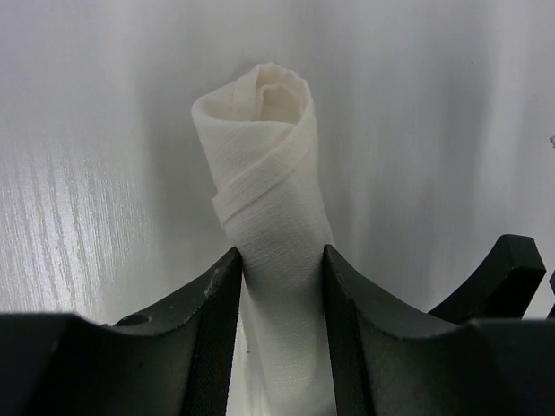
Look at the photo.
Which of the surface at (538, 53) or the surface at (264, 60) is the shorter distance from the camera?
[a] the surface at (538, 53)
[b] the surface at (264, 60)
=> [b]
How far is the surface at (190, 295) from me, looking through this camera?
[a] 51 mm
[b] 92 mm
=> [b]
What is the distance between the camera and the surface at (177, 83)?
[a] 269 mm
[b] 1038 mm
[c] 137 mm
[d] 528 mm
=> [c]
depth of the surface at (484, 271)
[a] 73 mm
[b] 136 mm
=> [b]
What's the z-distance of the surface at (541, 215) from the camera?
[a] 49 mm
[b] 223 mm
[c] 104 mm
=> [b]
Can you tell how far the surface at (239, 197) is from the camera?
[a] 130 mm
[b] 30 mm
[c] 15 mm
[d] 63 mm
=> [a]
